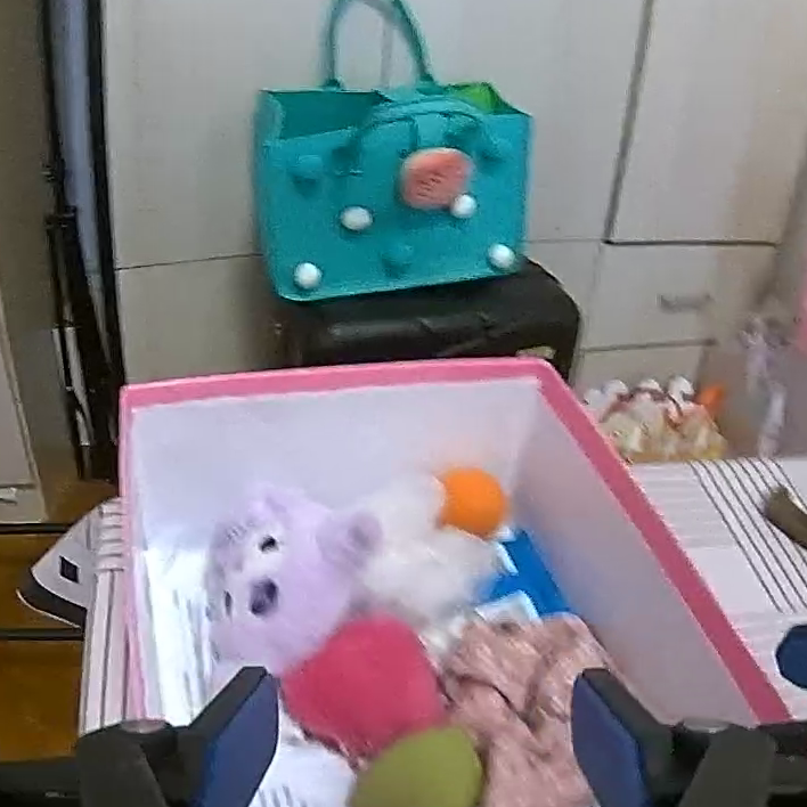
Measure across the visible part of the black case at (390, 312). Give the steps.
Physical span ≈ 36.5 cm
Endpoints: (275, 308), (580, 319)
Apparent span = √((580 − 275)² + (319 − 308)²) = 305 px
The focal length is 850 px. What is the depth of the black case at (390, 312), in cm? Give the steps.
Depth = focal length × physical span / apparent span = 850 × 36.5 / 305 = 101.7 cm
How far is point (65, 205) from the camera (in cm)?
114.1
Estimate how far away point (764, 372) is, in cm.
129.7
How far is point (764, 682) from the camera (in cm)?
27.1
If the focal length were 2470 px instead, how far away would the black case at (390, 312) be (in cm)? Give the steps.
Depth = focal length × physical span / apparent span = 2470 × 36.5 / 305 = 295.6 cm
